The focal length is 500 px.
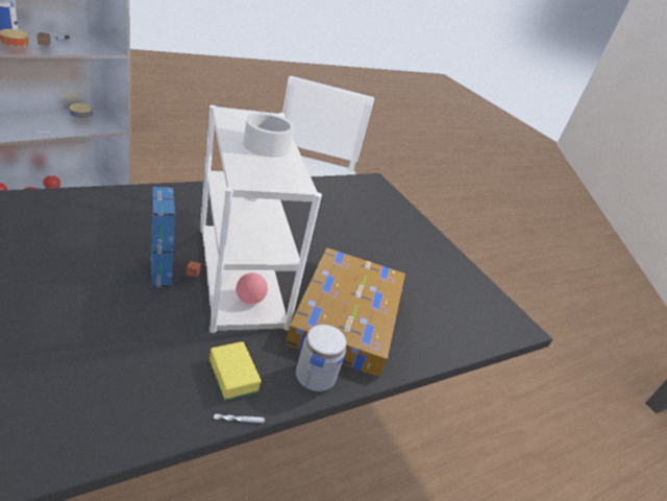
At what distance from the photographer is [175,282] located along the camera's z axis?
3.543 feet

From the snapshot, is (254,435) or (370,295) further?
(370,295)

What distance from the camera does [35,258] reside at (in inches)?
41.15

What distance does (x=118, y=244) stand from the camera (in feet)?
3.731

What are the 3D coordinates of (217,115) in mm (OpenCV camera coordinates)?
(-240, -278, 1035)

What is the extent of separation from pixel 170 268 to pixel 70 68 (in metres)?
1.437

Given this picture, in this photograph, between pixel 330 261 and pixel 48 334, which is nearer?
pixel 48 334

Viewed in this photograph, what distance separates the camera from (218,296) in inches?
36.83

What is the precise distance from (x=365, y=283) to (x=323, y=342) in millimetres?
276

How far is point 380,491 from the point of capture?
5.632 ft

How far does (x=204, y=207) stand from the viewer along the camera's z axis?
1203 mm

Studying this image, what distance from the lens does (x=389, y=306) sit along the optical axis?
108.7cm

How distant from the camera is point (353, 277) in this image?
1.143 meters

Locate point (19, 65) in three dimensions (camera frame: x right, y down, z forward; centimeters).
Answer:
(-118.9, -70.0, 189.9)

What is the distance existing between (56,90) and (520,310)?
1.936 meters

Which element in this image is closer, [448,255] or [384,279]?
[384,279]

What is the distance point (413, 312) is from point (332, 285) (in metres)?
0.213
